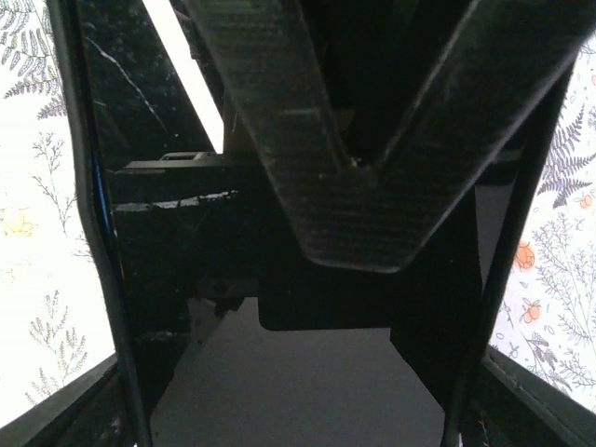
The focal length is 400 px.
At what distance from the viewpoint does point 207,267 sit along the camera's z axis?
0.076 metres

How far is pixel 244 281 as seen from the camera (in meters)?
0.077

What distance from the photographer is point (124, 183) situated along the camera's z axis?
0.236ft

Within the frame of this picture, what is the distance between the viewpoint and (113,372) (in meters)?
0.082

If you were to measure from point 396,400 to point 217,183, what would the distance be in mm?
59

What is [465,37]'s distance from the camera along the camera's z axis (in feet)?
0.142

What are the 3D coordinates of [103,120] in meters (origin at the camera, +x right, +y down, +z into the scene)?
(-0.034, -0.018, 0.069)

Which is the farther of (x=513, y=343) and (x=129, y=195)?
(x=513, y=343)

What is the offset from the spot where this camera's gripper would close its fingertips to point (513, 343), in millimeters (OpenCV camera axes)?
(164, 57, 210)

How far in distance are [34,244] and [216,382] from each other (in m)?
0.182

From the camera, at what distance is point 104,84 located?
0.221 feet

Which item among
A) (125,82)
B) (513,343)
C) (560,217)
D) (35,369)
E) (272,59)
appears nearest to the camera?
(272,59)

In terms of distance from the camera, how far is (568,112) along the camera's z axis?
33.5 centimetres

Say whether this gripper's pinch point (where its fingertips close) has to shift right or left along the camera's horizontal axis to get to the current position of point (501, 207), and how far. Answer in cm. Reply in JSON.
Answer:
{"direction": "right", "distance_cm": 3.6}

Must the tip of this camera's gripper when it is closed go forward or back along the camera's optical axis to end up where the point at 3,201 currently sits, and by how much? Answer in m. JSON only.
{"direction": "forward", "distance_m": 0.113}

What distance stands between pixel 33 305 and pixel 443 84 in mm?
236

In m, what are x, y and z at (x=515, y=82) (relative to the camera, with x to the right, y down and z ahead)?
(0.024, -0.016, 0.045)

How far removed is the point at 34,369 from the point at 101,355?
0.108 ft

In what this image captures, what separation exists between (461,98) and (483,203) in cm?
3.2

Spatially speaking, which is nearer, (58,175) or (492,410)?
(492,410)

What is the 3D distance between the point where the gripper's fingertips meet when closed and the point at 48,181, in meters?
0.191

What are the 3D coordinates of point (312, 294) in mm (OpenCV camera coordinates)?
(3, 14, 78)

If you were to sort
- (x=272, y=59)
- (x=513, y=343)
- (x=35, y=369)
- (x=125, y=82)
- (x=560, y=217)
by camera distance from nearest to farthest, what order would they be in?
(x=272, y=59) → (x=125, y=82) → (x=35, y=369) → (x=513, y=343) → (x=560, y=217)

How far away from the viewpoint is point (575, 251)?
0.329 metres

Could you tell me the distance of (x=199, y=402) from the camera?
83mm

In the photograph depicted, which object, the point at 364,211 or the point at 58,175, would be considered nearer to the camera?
the point at 364,211

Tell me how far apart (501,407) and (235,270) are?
5.4 cm
